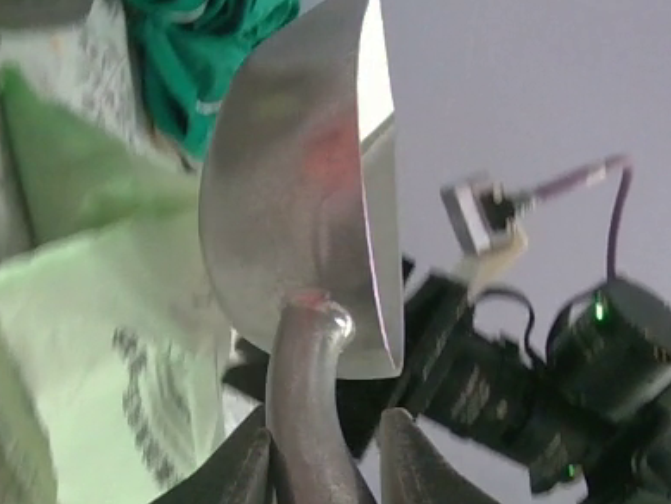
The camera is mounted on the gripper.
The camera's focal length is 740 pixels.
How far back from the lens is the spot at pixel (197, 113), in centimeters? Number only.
61.1
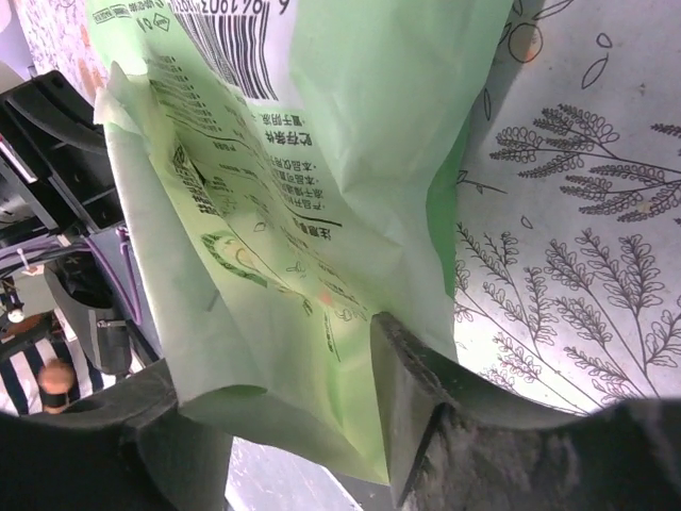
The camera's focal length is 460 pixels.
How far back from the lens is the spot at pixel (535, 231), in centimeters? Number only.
13.7
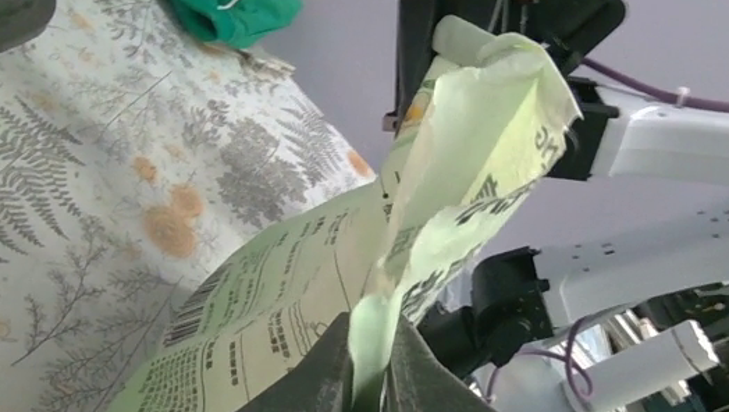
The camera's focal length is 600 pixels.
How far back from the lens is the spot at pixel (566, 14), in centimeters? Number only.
38.8
